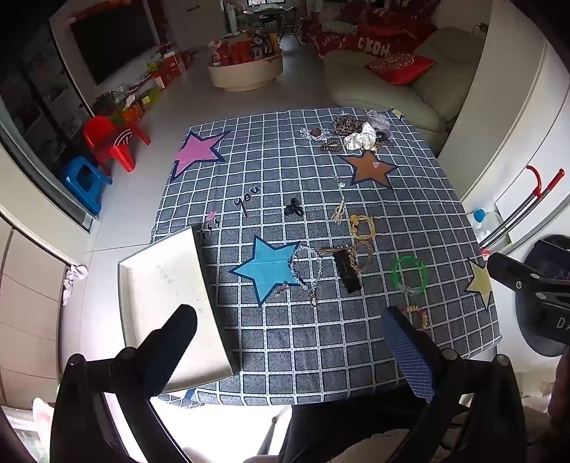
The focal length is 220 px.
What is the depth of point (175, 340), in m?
0.08
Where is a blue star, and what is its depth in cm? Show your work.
Pixel: (268, 269)
Opposite edges: (253, 281), (295, 243)
Size in pixels = sqrt((295 - 253)^2 + (281 - 243)^2) = 57 px
Physical size: about 10.4 cm
Distance = focal length * physical size / size in pixels = 220 * 10.4 / 57 = 40.1 cm
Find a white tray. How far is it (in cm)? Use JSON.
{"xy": [163, 277], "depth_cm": 38.6}
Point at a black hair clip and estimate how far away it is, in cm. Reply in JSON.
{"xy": [294, 208], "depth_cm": 43.9}
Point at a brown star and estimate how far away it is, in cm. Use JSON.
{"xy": [369, 167], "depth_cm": 48.0}
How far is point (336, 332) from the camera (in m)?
0.33
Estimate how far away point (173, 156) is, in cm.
139.7
